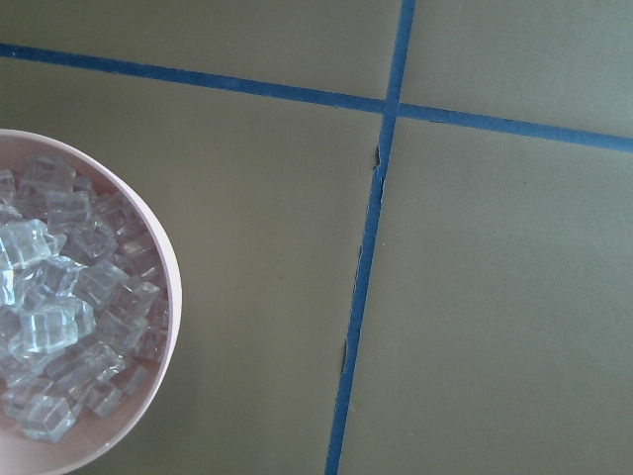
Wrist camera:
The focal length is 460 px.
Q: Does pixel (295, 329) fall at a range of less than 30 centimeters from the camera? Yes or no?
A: No
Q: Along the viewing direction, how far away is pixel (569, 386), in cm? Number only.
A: 35.2
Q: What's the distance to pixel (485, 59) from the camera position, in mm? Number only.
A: 342
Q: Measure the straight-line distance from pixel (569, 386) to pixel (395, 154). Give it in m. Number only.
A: 0.224
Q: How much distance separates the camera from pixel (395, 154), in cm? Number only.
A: 34.6
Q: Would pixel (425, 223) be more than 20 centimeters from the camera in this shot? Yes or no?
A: Yes
